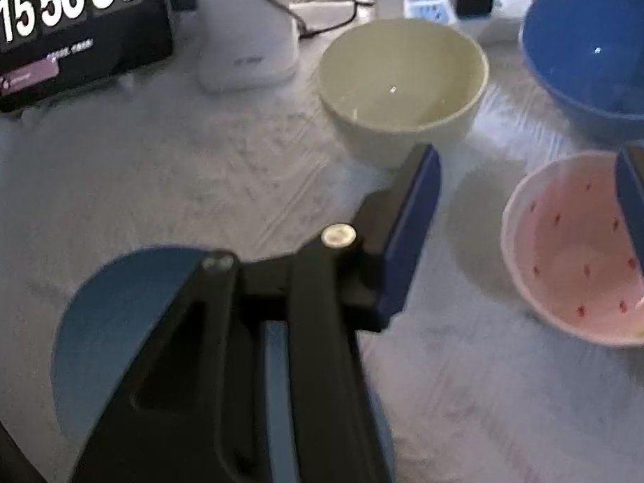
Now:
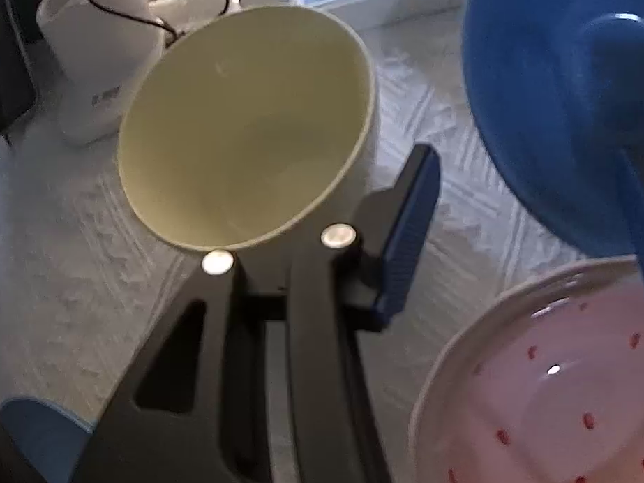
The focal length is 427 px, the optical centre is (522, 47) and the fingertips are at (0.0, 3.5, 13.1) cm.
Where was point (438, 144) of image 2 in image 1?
[502, 118]
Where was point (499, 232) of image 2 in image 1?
[538, 164]
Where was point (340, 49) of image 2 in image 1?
[463, 51]
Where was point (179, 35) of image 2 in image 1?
[312, 30]
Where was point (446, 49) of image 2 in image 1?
[507, 65]
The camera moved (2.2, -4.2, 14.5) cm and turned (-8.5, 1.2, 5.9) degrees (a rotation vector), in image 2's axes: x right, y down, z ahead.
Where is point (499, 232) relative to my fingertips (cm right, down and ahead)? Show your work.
In image 1: (538, 164)
Lens distortion: small
Corrected for the turn = (538, 164) rotated by (8.5, -1.2, -5.9) degrees = (537, 96)
Parallax in y = 96 − 232 = -136 px
Pixels from centre = 96 − 47 = 49 px
Depth = (focal length × move down − pixels from centre × move ahead) / parallax = (427 × (-4.2) − 49 × 14.5) / (-136) = (-1793.4 − 710.5) / (-136) = -2503.9 / (-136) = 18.4 cm
Right of the camera ≈ -1.1 cm
Down from the camera ≈ 8.5 cm
Offset = (right, down, depth) − fingertips = (-1.1, 8.5, 18.4) − (0.0, 3.5, 13.1) = (-1.1, 5.0, 5.3) cm
Between the fingers? no
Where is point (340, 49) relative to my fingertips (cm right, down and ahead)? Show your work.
In image 1: (463, 51)
Lens distortion: too large to triangulate
Estimated depth ≈ 16.8 cm
Right of the camera ≈ -7.7 cm
Down from the camera ≈ 0.1 cm
Offset = (right, down, depth) − fingertips = (-7.7, 0.1, 16.8) − (0.0, 3.5, 13.1) = (-7.7, -3.4, 3.7) cm
Between the fingers? no
